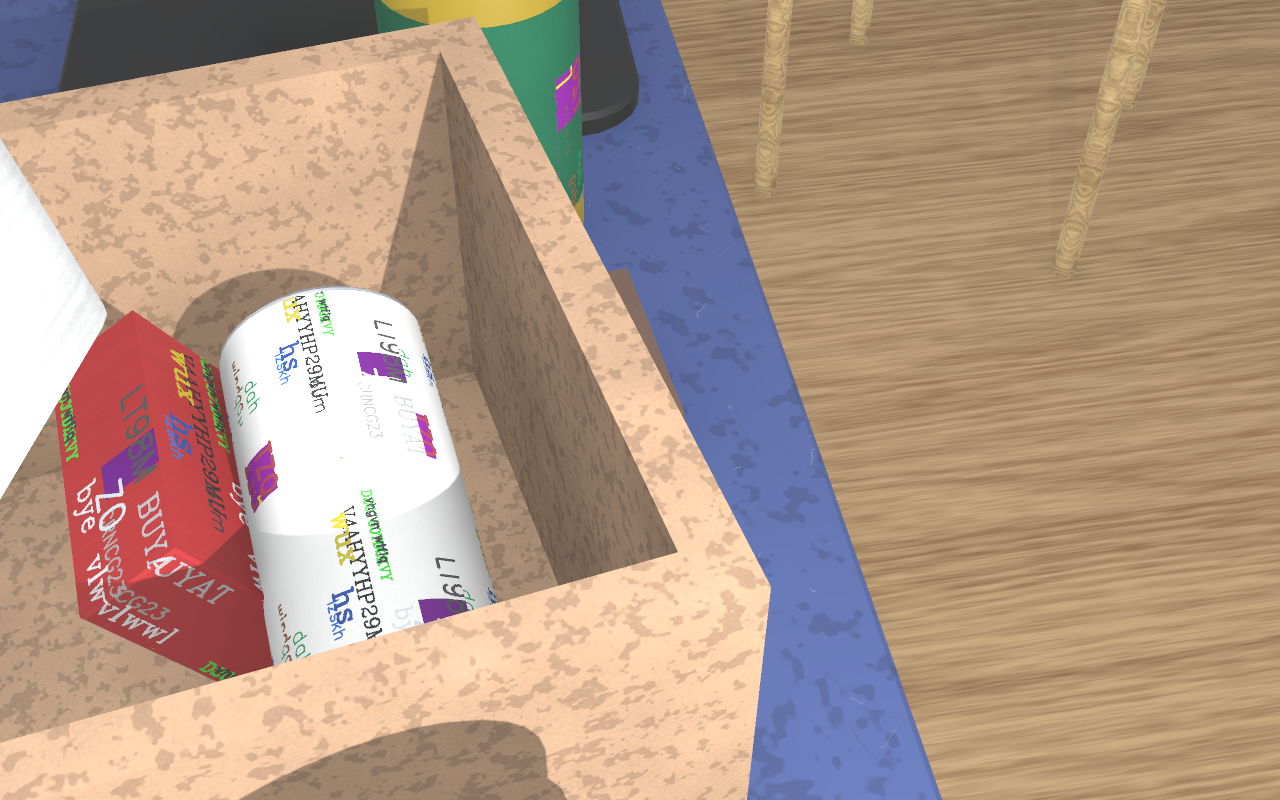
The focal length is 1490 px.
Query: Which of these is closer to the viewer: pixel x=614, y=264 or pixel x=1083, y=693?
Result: pixel x=614, y=264
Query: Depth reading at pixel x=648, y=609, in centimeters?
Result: 26.2
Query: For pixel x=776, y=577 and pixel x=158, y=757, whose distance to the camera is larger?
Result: pixel x=776, y=577
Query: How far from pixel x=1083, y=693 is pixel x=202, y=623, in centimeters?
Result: 116.7
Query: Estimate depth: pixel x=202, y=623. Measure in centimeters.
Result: 34.2
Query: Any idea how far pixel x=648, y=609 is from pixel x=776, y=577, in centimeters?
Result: 16.0
